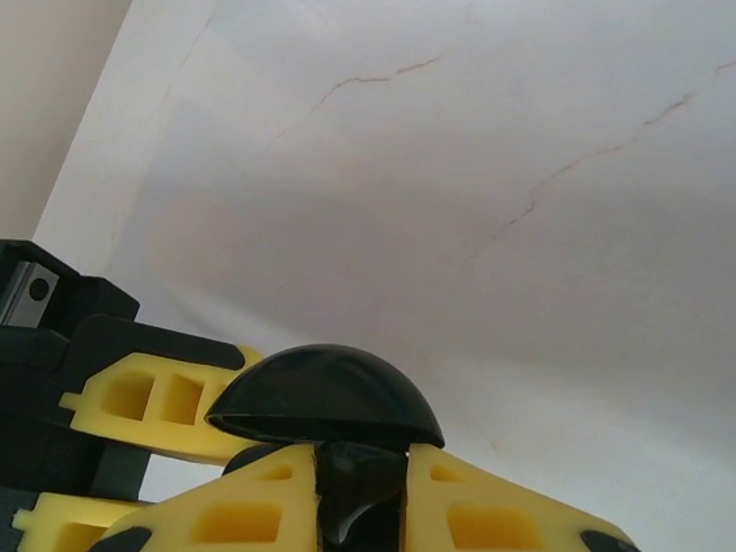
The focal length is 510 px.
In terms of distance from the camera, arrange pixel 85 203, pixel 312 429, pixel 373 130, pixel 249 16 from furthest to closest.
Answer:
pixel 85 203 > pixel 249 16 > pixel 373 130 > pixel 312 429

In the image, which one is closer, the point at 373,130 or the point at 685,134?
the point at 685,134

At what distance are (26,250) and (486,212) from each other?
0.173 m

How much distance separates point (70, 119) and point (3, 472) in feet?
2.101

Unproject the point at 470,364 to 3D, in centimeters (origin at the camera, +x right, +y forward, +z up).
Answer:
(4.2, 21.1, -3.6)

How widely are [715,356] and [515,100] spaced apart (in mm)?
136

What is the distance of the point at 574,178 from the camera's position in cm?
20.9

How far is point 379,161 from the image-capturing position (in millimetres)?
278

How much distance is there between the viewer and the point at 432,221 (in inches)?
9.61

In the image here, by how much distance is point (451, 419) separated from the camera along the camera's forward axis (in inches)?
8.23

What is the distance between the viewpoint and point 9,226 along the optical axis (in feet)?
1.974

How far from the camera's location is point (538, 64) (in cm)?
23.5

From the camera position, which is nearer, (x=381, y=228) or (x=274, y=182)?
(x=381, y=228)

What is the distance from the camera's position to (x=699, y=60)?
0.194 m

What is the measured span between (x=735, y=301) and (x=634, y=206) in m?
0.047

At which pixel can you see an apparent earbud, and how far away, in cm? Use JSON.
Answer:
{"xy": [356, 497], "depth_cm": 9.0}

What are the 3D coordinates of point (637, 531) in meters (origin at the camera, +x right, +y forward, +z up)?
(0.085, 0.161, -0.081)

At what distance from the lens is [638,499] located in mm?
164
